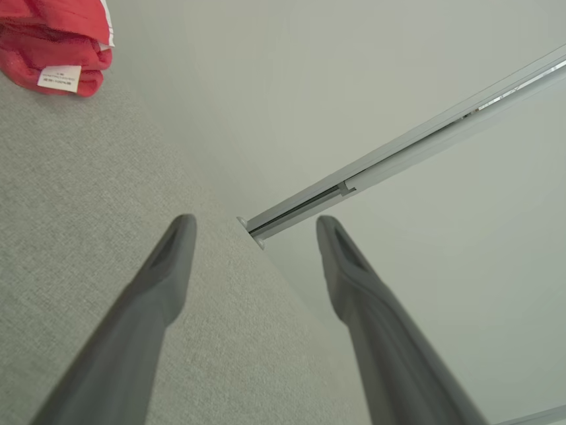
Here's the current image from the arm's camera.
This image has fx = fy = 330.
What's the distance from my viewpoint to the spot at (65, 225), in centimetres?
20
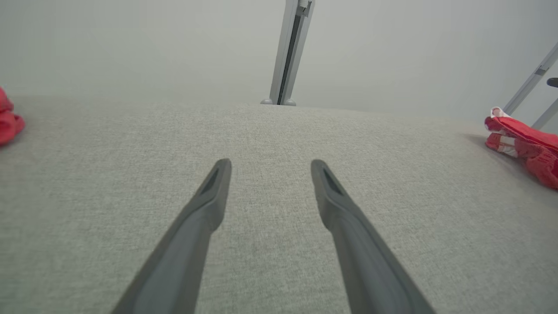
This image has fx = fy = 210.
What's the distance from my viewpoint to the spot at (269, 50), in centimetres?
55
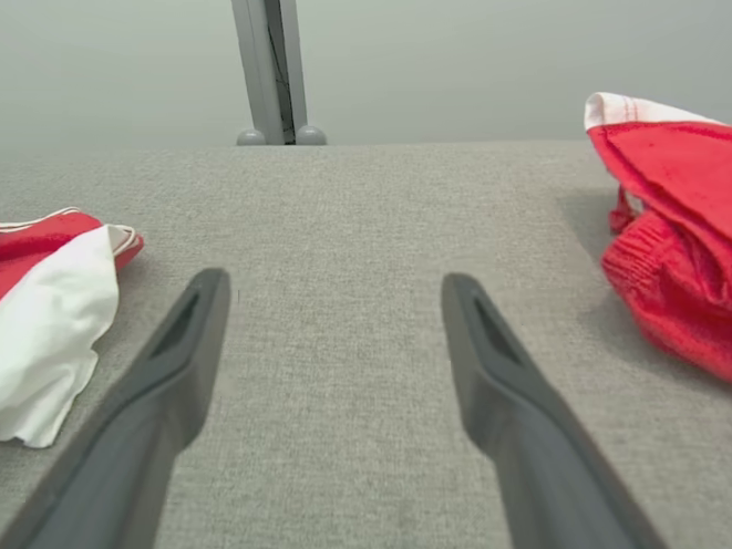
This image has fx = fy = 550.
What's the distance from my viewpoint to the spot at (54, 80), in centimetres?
64
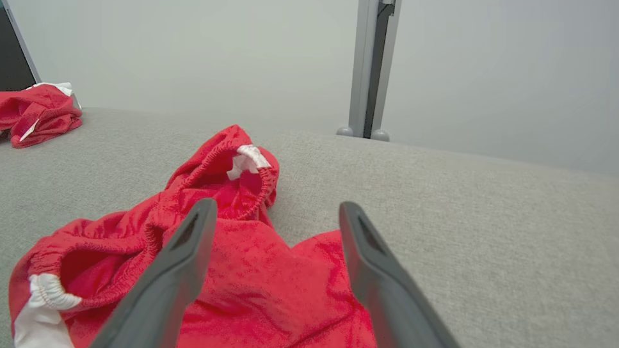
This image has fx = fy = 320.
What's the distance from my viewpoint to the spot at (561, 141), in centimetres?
62
